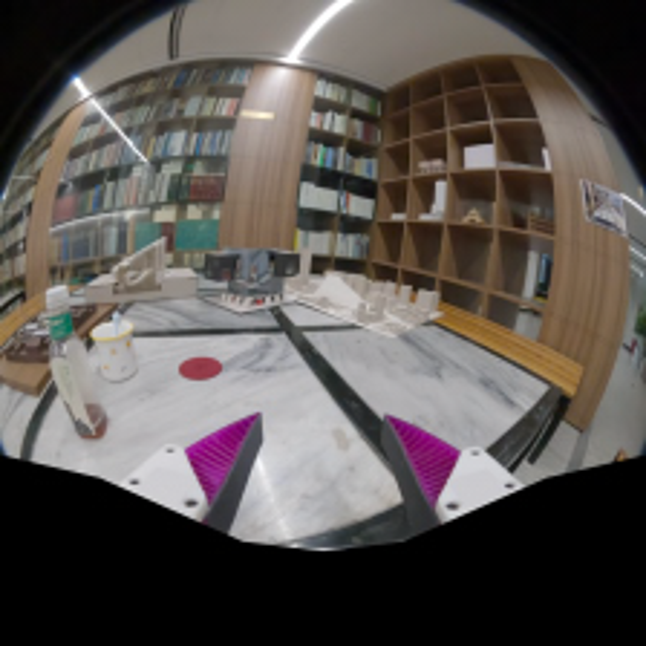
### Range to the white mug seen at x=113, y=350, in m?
0.322 meters

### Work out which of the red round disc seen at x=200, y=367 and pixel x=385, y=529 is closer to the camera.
pixel x=385, y=529

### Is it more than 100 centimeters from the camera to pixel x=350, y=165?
yes

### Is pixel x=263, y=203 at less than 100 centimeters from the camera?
no

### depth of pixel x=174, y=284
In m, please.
0.891 meters

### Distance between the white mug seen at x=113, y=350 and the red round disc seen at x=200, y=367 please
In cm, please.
18.5 centimeters

